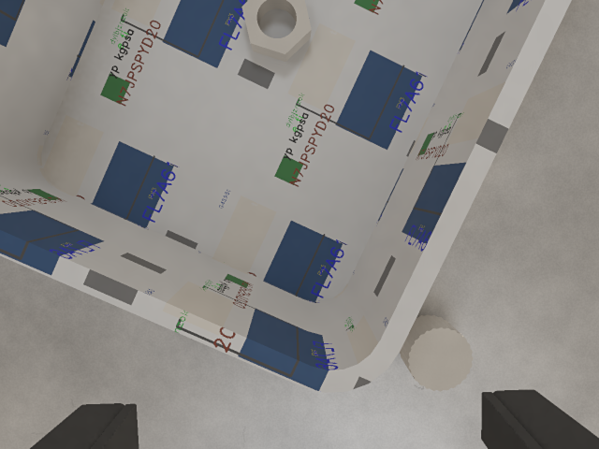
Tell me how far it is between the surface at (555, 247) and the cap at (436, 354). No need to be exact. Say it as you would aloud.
Eight centimetres.
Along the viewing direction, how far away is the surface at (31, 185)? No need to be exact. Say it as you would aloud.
Twenty centimetres.
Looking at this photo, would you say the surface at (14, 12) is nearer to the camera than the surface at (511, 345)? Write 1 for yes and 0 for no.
1
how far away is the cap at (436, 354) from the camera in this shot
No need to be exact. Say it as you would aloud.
Twenty-one centimetres.
